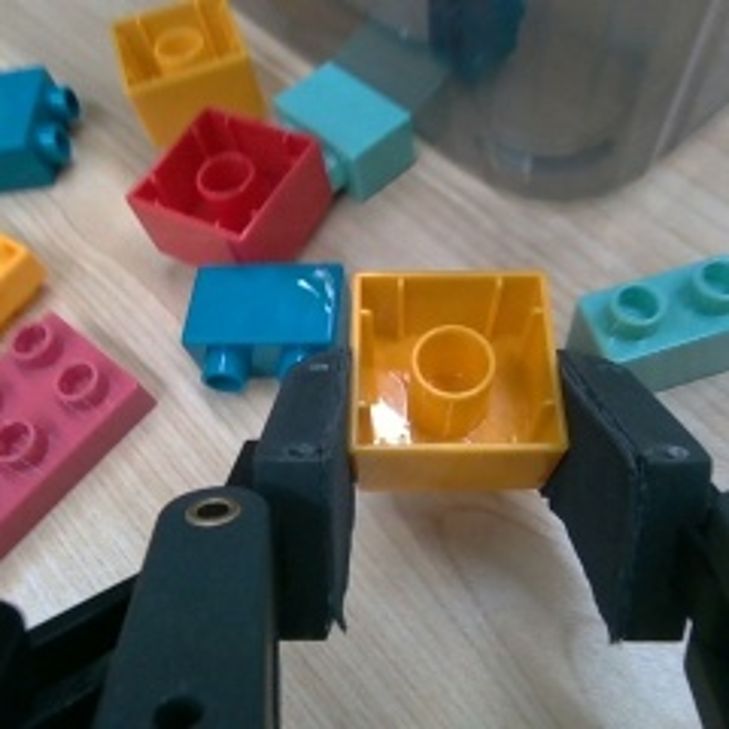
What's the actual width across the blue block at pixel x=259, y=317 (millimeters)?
I'd put it at 31 mm.

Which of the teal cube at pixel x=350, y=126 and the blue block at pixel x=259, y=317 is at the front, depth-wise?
Going with the blue block.

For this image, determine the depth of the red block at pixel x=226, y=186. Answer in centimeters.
Close to 15.0 cm.

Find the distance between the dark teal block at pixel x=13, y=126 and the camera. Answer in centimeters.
The camera is 16.9 cm from the dark teal block at pixel x=13, y=126.

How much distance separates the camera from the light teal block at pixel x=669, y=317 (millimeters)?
Its depth is about 119 mm.

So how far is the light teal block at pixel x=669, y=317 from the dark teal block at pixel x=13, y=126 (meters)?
Approximately 0.166 m.

